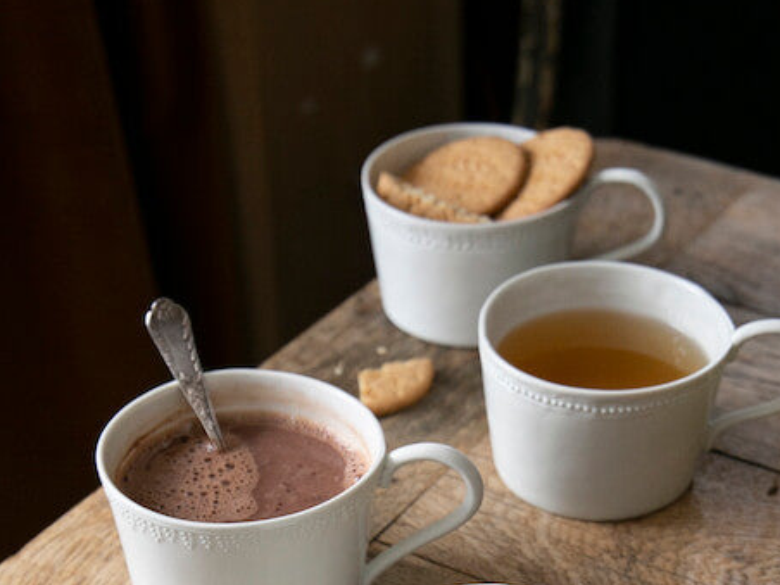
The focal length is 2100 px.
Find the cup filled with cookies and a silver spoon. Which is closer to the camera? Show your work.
Cup filled with cookies: pixel (478, 216), depth ≈ 81.9 cm
Silver spoon: pixel (183, 361), depth ≈ 69.3 cm
Comparison: 69.3 < 81.9
Closer: silver spoon
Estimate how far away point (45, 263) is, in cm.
94.9
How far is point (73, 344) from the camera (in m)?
0.98
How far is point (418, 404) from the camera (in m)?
0.80
